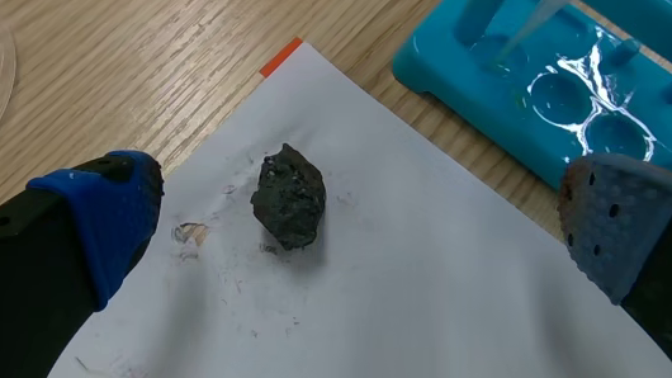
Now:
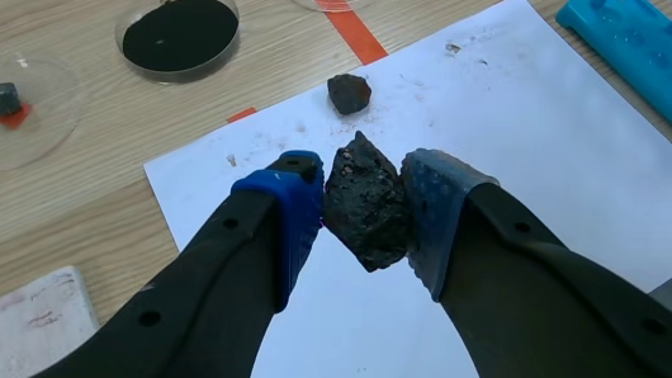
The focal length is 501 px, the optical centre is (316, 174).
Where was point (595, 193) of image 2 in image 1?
out of view
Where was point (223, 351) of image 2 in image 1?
on the gripper
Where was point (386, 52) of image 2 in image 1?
hidden
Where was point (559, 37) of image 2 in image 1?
[408, 127]
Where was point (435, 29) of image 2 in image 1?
hidden
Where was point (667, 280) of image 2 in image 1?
out of view
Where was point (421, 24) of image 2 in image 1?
hidden
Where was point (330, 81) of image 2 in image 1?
out of view
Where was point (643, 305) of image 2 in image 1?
on the gripper
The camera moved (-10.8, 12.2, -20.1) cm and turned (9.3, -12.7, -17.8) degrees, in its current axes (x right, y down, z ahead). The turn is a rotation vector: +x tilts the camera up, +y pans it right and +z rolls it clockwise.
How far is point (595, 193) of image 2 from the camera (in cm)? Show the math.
Match in image 1: out of view, so can't triangulate
Depth ≈ 29.4 cm
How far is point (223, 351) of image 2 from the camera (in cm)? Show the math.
Match in image 1: it moves with the camera, so can't triangulate
Depth ≈ 8.9 cm
